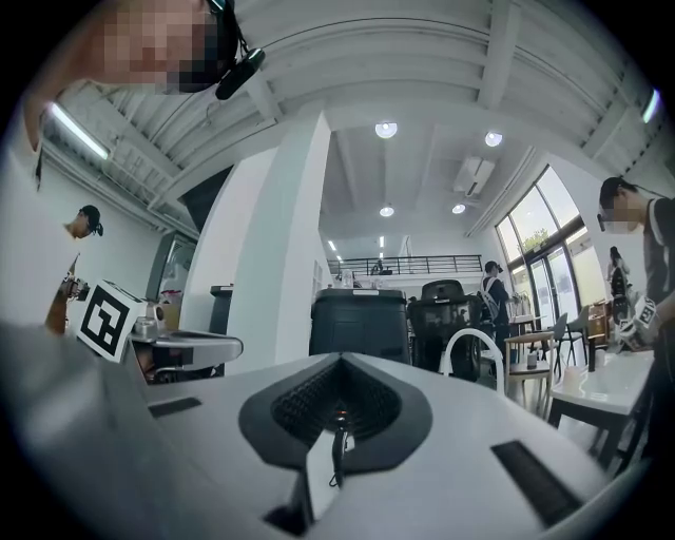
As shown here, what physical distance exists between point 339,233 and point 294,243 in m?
6.64

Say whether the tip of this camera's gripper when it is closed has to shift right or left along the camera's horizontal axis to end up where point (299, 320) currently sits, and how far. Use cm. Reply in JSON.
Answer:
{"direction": "left", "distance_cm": 14.1}

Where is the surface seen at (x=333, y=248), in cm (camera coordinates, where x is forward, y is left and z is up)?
(696.6, 25.9, 102.8)

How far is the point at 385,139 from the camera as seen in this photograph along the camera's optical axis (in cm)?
341.9

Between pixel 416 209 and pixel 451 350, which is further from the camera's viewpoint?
pixel 416 209

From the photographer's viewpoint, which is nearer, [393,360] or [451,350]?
[393,360]

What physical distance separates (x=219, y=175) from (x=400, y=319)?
7.671 feet

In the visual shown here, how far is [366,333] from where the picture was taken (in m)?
0.76

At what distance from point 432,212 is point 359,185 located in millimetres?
3179

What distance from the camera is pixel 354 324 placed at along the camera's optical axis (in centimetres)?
77.9

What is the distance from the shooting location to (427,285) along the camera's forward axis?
1.11 meters

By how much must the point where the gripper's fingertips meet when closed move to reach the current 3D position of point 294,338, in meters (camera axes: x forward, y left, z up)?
(0.413, 0.149, -0.177)

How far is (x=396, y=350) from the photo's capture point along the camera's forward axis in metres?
0.75

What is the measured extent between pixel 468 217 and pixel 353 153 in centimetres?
523.0

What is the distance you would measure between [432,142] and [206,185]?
5.11 meters

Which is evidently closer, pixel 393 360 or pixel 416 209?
pixel 393 360

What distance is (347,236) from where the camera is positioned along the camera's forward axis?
7143 mm

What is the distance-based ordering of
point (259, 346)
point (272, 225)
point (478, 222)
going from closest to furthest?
point (259, 346)
point (272, 225)
point (478, 222)

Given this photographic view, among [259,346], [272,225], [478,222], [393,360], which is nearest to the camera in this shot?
[259,346]

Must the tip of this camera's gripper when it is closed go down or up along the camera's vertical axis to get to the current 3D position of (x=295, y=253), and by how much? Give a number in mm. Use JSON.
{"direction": "up", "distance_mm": 117}

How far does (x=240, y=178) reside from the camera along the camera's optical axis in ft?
4.13

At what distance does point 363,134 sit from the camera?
3.36 metres

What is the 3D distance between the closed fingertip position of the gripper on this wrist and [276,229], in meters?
0.52

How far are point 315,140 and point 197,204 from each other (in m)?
2.31

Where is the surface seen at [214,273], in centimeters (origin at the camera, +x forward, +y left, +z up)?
(104.5, 96.0, -1.5)

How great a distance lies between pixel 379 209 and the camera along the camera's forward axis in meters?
5.88

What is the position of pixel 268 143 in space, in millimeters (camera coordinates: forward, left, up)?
(1183, 665, 1194)
